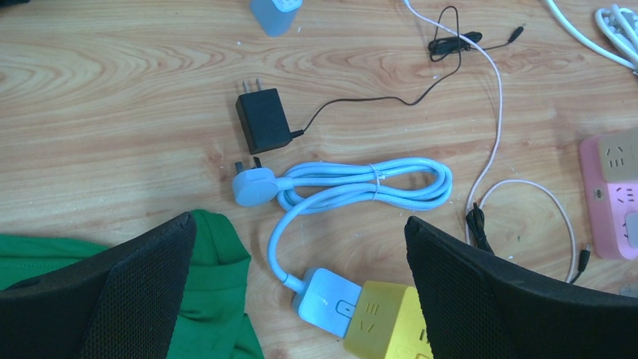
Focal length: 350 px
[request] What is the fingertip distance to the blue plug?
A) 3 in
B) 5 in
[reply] B)
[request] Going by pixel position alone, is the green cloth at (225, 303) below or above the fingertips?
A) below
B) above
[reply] A)
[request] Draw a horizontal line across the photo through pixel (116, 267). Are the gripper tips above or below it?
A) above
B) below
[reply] A)
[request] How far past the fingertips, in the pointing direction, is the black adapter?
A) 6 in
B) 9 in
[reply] A)
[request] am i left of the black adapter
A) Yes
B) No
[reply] B)
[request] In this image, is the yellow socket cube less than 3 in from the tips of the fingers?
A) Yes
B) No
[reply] B)
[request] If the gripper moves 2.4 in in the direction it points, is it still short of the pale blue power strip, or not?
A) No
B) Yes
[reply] A)
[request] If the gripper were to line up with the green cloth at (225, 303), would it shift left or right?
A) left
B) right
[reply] A)
